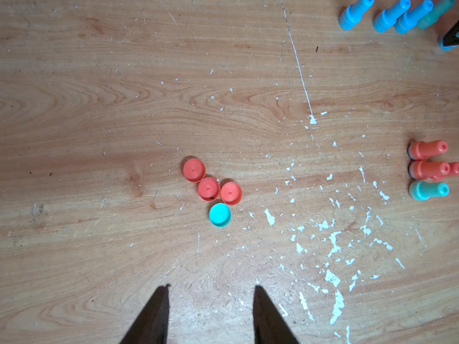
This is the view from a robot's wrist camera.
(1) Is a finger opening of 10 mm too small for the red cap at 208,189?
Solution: yes
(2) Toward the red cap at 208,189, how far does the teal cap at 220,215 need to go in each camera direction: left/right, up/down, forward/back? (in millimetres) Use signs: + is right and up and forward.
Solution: -14, 28, 2
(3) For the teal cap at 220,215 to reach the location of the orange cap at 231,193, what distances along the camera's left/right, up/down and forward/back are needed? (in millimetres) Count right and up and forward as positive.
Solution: 13, 24, 6
